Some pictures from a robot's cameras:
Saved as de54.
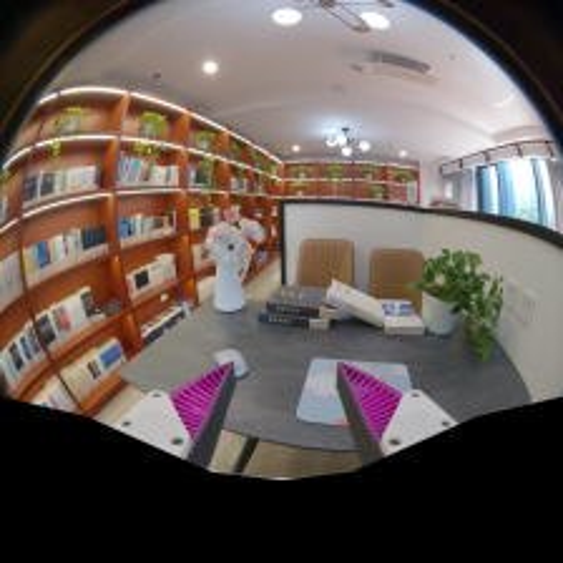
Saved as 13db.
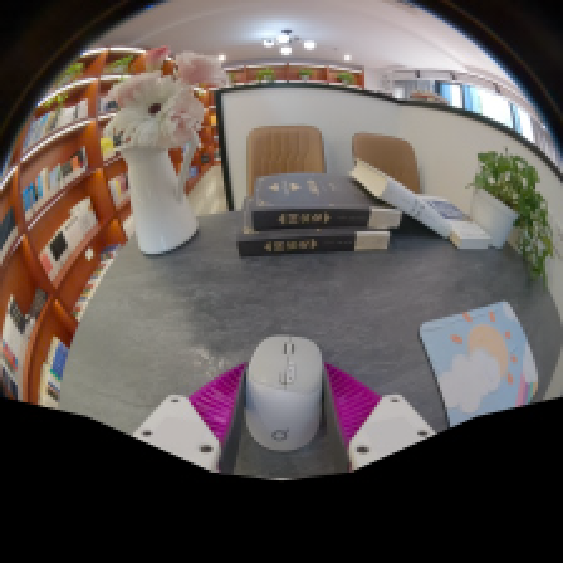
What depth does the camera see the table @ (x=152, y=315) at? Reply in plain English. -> That's 25 cm.
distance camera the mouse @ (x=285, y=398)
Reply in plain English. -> Roughly 11 cm.
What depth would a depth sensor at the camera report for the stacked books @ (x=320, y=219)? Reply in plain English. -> Around 31 cm.
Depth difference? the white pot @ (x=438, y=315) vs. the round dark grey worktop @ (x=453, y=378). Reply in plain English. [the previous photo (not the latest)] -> That's about 19 cm.
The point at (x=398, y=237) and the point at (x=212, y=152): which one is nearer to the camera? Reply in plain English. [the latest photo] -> The point at (x=398, y=237).
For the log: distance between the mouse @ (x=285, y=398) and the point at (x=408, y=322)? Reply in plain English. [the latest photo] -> Just about 19 cm.
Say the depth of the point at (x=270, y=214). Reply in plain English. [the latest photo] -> That's 30 cm.
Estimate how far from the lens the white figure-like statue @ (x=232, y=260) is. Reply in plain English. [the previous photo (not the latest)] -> It's about 71 cm away.
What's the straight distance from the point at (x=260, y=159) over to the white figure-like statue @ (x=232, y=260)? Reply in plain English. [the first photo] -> Around 354 cm, point to point.
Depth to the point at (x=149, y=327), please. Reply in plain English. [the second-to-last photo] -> The camera is 168 cm from the point at (x=149, y=327).
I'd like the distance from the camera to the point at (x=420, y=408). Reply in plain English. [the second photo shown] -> The depth is 15 cm.
